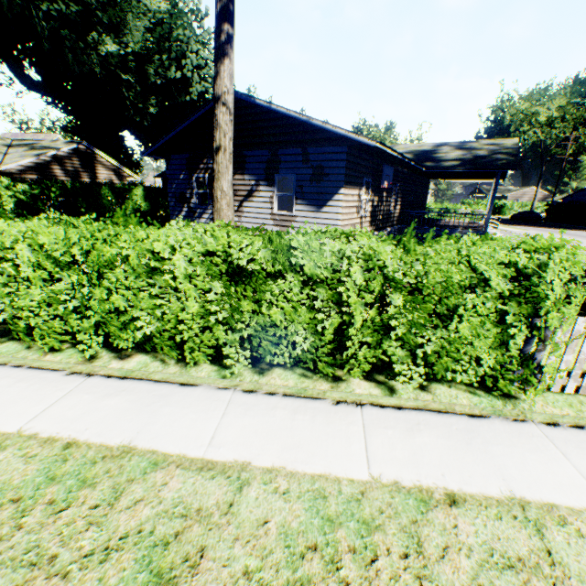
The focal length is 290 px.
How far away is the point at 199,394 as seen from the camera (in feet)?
13.5

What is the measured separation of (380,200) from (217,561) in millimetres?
15331

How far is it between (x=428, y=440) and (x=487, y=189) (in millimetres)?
95810

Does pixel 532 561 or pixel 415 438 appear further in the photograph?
pixel 415 438

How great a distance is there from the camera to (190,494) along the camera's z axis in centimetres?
274

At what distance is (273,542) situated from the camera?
239 centimetres

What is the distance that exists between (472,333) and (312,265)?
2434 mm

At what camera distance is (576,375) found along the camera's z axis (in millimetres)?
4391

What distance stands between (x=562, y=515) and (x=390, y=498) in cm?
155

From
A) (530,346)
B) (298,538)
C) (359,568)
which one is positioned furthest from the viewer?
(530,346)

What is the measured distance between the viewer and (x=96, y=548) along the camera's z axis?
7.55 ft

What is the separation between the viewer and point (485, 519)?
103 inches

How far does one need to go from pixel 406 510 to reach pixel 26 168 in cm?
2477

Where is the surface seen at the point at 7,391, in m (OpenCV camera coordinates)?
(-3.91, 1.35, 4.02)

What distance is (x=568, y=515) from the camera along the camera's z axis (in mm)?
2688

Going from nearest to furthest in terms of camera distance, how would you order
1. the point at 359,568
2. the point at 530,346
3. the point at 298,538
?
1. the point at 359,568
2. the point at 298,538
3. the point at 530,346

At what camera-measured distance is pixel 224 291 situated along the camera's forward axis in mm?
4395

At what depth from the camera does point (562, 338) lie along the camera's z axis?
4238 mm

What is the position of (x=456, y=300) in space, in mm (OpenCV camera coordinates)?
(2225, 106, 3988)

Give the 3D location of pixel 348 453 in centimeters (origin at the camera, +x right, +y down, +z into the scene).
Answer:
(61, 178, 325)

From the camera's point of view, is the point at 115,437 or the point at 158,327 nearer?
the point at 115,437

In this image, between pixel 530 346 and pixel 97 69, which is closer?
pixel 530 346

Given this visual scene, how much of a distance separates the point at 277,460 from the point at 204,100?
37.0 metres
